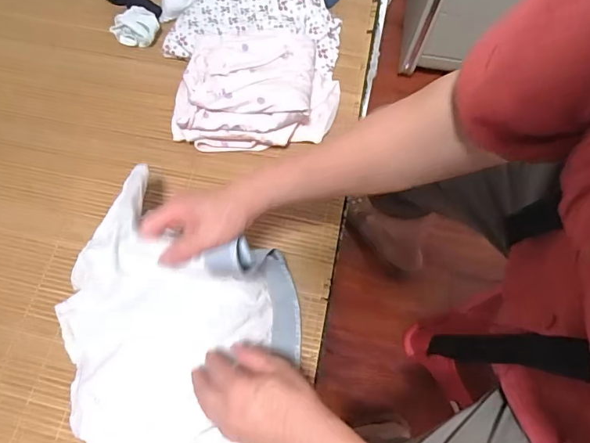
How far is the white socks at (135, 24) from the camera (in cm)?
74.7
